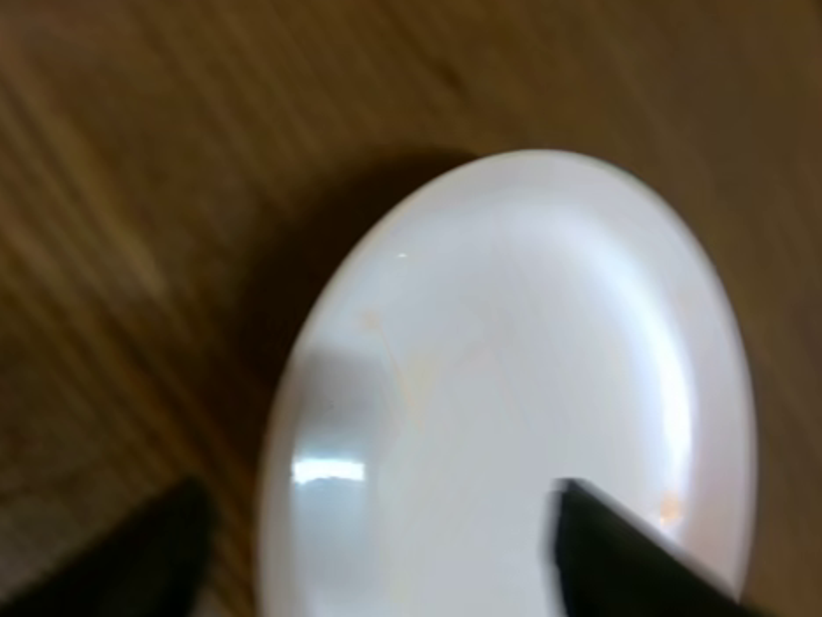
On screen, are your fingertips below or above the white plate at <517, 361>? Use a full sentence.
The fingertips appear below the white plate at <517, 361> in the photo.

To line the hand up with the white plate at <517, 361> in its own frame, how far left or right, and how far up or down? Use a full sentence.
The sideways and vertical offset from the gripper's axis to the white plate at <517, 361> is 4.8 centimeters to the right and 3.4 centimeters down.

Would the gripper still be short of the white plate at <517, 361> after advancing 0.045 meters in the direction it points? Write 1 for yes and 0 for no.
1

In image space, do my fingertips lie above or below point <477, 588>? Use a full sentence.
In the shot, the fingertips are above point <477, 588>.

